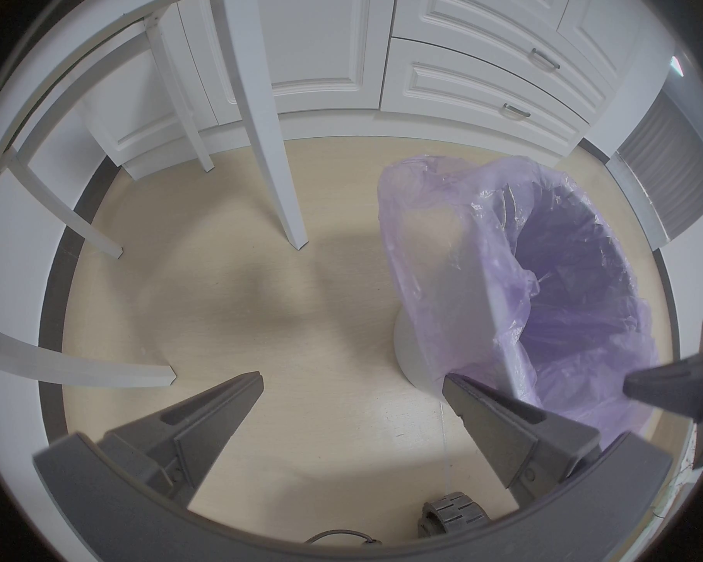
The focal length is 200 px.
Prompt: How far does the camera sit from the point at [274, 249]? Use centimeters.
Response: Close to 34.4 centimeters.

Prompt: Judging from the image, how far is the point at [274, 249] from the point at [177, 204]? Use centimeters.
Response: About 32.3 centimeters.

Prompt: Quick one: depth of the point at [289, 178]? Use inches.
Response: It's roughly 8.4 inches from the lens.

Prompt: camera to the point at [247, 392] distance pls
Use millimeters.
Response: The depth is 78 millimeters.

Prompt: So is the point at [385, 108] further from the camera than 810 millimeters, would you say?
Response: no

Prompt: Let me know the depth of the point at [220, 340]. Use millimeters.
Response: About 281 millimeters.

